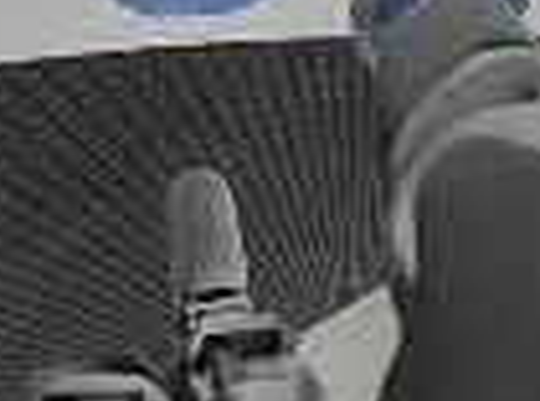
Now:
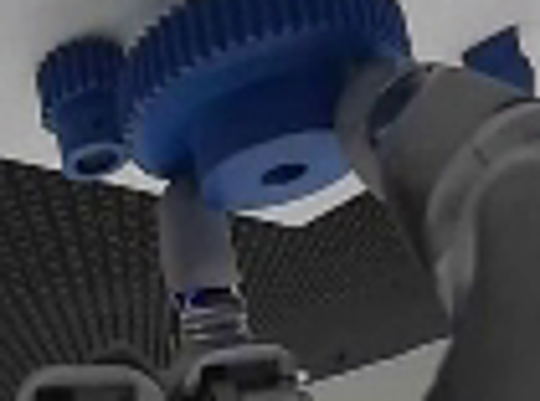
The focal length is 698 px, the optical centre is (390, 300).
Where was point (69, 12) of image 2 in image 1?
out of view
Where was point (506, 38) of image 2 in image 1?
out of view
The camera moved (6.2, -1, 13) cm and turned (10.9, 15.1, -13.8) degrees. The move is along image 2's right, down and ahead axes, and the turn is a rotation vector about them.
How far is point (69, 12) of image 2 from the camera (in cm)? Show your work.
Same point in image 1: out of view, so can't triangulate
Depth ~ 13.9 cm
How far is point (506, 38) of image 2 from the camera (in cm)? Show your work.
Same point in image 1: out of view, so can't triangulate
Depth ~ 21.6 cm
